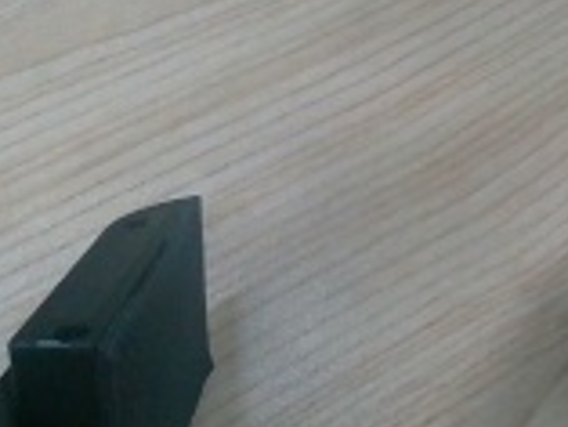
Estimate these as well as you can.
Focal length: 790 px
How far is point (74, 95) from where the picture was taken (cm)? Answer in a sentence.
The camera is separated from point (74, 95) by 13.3 centimeters.
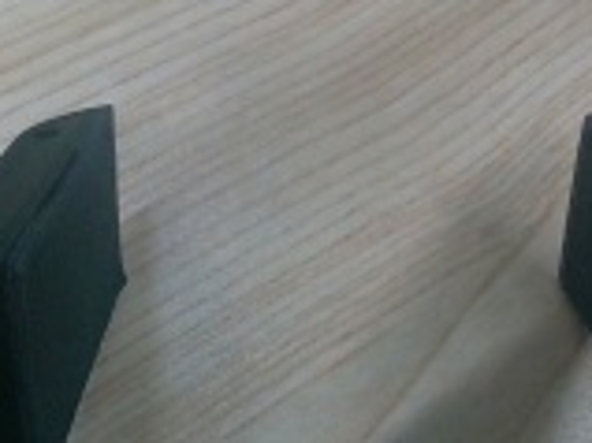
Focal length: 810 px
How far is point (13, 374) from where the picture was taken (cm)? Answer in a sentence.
The camera is separated from point (13, 374) by 6.7 centimeters.
